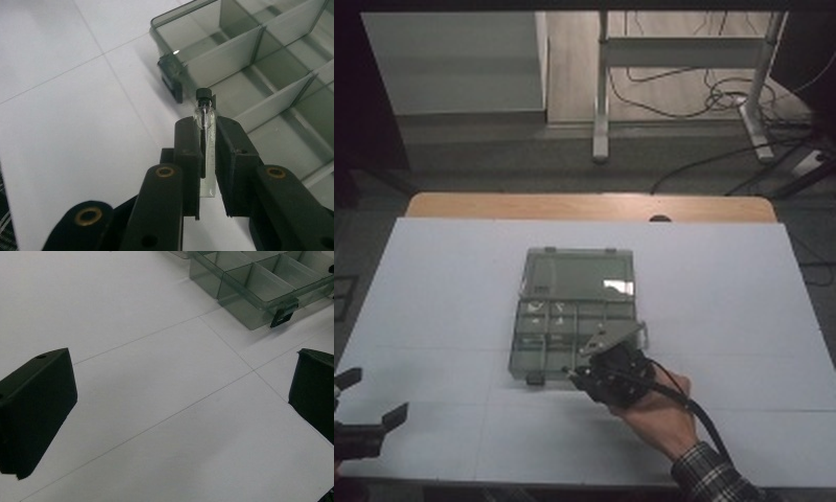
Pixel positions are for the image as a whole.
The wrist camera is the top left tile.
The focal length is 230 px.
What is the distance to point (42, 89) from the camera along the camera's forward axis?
0.205 m

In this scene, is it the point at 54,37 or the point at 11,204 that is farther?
the point at 54,37

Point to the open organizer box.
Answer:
[299,78]

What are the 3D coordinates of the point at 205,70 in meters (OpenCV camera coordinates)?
(0.027, -0.039, 0.160)

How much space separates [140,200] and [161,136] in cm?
11.3

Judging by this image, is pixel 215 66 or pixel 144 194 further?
pixel 215 66

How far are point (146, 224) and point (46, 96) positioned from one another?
184mm

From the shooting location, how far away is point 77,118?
188 mm

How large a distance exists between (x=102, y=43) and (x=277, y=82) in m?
0.160

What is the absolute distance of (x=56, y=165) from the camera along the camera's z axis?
17.3 cm

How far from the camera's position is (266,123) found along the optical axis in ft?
0.530

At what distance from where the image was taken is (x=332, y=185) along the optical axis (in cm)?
13.8

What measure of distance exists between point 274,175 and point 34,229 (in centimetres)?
15.9

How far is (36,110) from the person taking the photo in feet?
0.644

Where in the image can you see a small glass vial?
(206,117)

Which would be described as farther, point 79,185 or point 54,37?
point 54,37

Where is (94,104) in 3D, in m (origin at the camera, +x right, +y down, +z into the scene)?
(-0.059, -0.018, 0.191)

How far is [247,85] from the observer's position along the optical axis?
0.581ft

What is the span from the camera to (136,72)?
0.200 m
